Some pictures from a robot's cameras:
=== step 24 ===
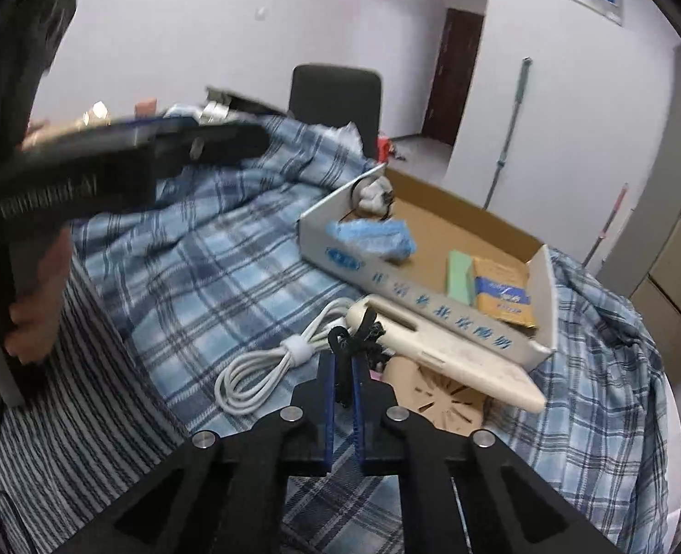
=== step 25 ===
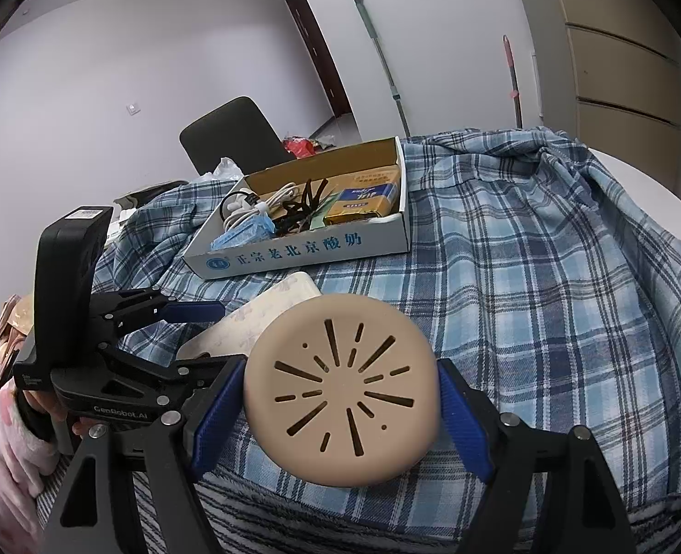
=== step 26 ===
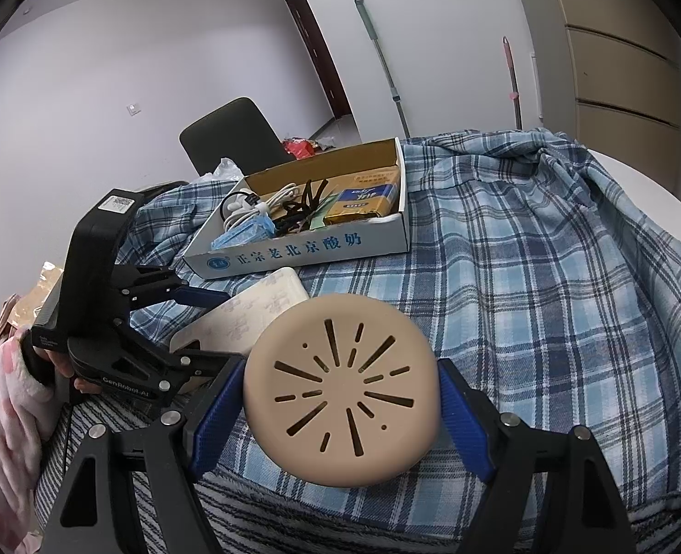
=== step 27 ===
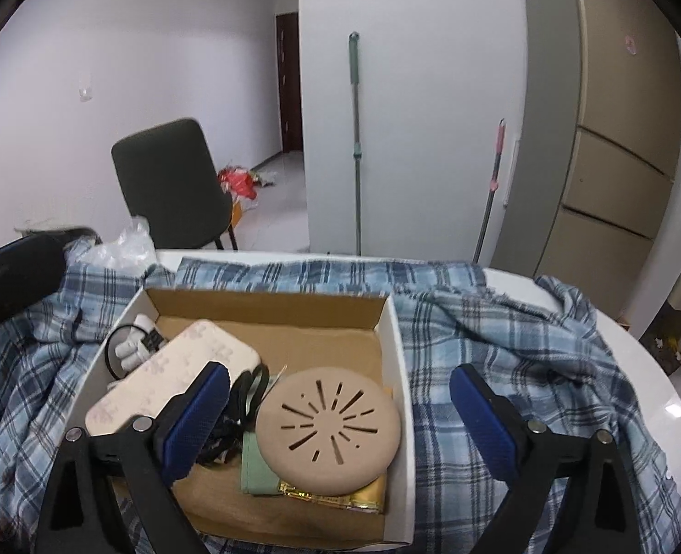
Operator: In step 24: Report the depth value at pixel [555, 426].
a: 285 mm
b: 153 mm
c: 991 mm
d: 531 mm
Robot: b
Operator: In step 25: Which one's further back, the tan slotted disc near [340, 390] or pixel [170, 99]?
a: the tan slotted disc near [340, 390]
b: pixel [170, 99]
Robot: b
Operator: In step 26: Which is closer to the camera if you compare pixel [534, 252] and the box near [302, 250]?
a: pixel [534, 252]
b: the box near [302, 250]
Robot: a
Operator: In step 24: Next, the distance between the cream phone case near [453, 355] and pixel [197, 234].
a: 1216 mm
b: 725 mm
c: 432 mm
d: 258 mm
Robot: d
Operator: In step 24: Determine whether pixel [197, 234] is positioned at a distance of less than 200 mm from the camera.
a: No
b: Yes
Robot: a
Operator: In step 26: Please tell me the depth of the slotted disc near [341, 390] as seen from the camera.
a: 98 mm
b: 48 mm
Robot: a
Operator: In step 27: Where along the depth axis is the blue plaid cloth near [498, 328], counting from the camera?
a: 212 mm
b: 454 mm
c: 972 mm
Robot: a
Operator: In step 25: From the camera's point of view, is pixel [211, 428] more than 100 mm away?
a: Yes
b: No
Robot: b
